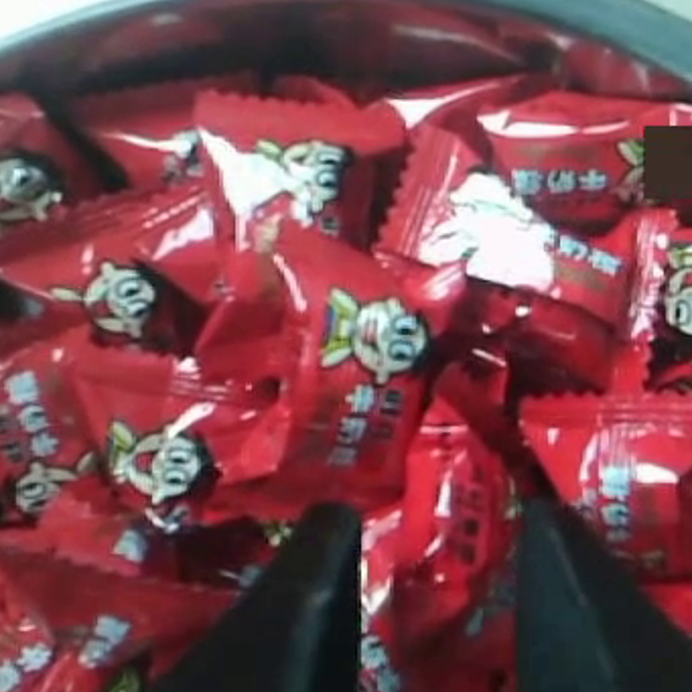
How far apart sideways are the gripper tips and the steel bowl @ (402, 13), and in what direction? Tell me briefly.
0.2 inches to the left, more or less.
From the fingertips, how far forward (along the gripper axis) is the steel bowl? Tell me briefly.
Approx. 2.3 inches.
